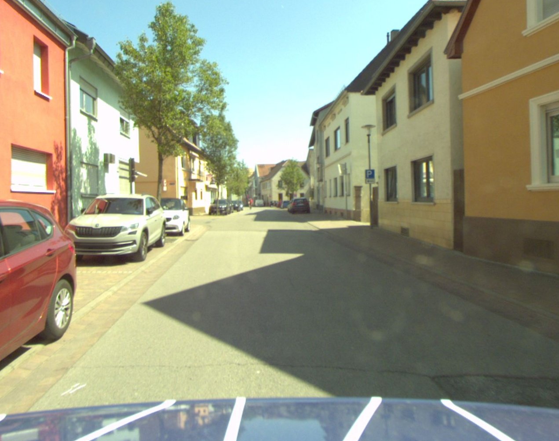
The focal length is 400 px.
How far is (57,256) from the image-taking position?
176 inches

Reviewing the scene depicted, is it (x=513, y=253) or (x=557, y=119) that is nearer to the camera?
(x=557, y=119)

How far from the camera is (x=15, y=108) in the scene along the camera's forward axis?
31.6 ft

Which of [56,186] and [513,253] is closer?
[513,253]

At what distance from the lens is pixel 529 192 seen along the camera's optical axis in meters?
8.38

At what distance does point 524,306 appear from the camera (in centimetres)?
848

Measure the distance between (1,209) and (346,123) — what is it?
72.9ft

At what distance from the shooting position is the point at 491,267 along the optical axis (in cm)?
937

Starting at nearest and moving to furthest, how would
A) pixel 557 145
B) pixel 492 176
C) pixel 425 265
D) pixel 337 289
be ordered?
1. pixel 557 145
2. pixel 492 176
3. pixel 337 289
4. pixel 425 265

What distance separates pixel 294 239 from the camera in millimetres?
25665

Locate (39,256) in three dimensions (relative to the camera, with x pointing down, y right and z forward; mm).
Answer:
(390, -2600, 4087)

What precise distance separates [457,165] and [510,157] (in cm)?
231

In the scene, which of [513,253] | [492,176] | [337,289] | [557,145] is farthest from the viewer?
[337,289]

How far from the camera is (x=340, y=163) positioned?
103 feet

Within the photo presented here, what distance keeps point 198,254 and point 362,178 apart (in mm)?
16098

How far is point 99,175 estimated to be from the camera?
51.8ft

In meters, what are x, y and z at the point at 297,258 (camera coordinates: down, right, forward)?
(1.50, 0.62, 16.46)

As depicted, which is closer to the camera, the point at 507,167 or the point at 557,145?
the point at 557,145

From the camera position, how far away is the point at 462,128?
36.5 feet

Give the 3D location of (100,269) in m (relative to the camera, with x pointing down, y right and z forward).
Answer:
(1.16, -4.28, 9.13)

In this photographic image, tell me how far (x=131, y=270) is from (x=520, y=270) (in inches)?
326

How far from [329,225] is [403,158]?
19668 mm

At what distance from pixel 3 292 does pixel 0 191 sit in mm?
7500
